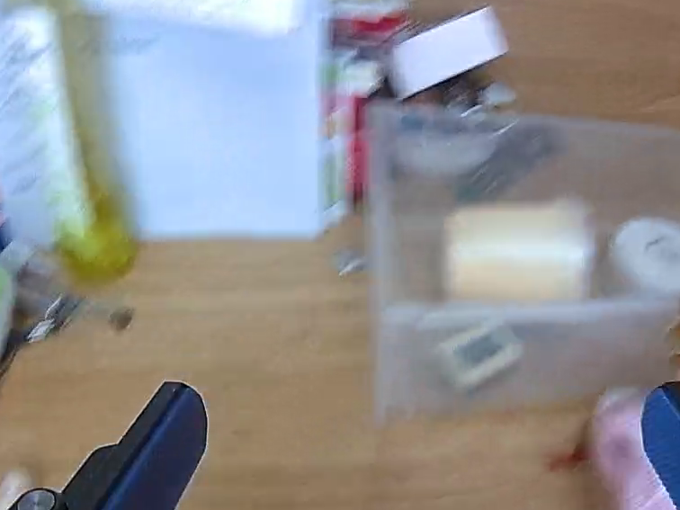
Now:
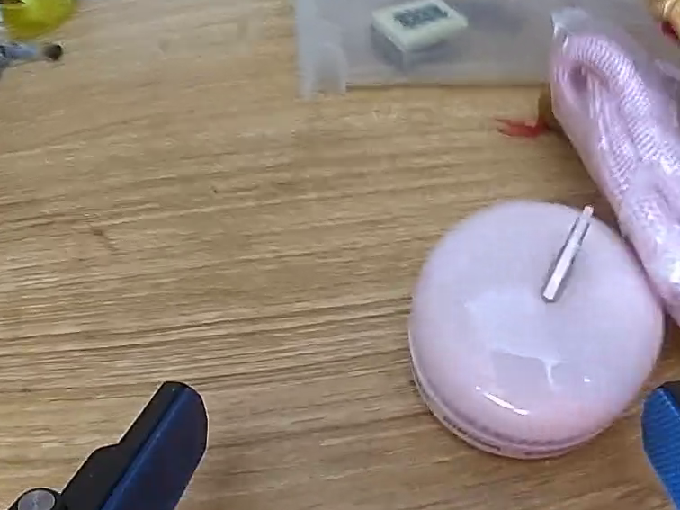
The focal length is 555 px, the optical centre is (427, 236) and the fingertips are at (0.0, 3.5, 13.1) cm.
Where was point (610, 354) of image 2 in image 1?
out of view
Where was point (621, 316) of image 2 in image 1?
out of view
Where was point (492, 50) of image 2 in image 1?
[540, 376]
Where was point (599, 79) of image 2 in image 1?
[633, 454]
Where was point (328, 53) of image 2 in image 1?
[400, 394]
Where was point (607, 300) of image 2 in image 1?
out of view
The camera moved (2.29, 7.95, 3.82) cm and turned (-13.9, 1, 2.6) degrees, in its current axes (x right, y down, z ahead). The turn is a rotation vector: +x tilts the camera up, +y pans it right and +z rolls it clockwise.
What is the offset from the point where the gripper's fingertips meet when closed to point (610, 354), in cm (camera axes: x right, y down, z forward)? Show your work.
In image 1: out of view, so can't triangulate
Estimated depth ≈ 11.2 cm
Right of the camera ≈ 3.9 cm
Down from the camera ≈ 2.5 cm
Offset = (right, down, depth) − fingertips = (3.9, 2.5, 11.2) − (0.0, 3.5, 13.1) = (3.9, -1.0, -1.9) cm
Between the fingers? maybe
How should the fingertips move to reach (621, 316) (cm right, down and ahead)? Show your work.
In image 1: out of view, so can't triangulate
Estimated depth ≈ 11.6 cm
Right of the camera ≈ 4.3 cm
Down from the camera ≈ 1.8 cm
Offset = (right, down, depth) − fingertips = (4.3, 1.8, 11.6) − (0.0, 3.5, 13.1) = (4.3, -1.7, -1.5) cm
Between the fingers? no
